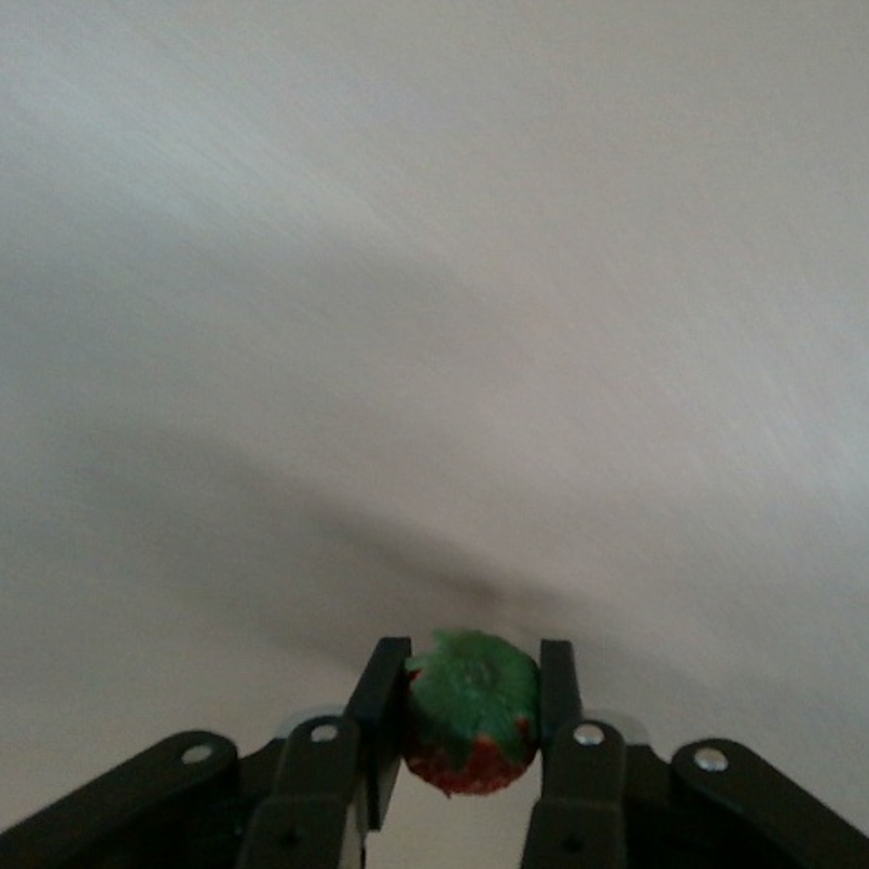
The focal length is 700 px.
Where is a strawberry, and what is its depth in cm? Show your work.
Position in the image: (471, 712)
Edges: (467, 630), (467, 795)
Size in the image = 795 - 630 = 165 px
True size ≈ 3.1 cm
Depth = focal length · true size / size in the image = 700 · 3.1 / 165 = 13.2 cm
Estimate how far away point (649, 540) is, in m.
0.172
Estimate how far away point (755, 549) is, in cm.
17.2
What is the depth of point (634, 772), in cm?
11.5
